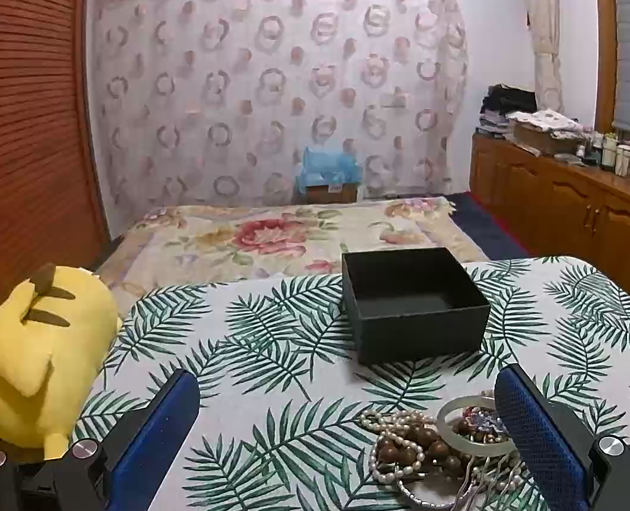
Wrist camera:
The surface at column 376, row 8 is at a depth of 182 cm.
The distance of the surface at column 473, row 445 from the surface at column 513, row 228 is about 198 cm.
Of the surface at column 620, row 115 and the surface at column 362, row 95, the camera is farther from the surface at column 362, row 95.
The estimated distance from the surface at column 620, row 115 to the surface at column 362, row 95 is 154 cm.
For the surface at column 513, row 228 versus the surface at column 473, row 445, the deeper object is the surface at column 513, row 228.
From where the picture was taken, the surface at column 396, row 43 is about 192 cm away.
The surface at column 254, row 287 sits 46 cm from the camera.
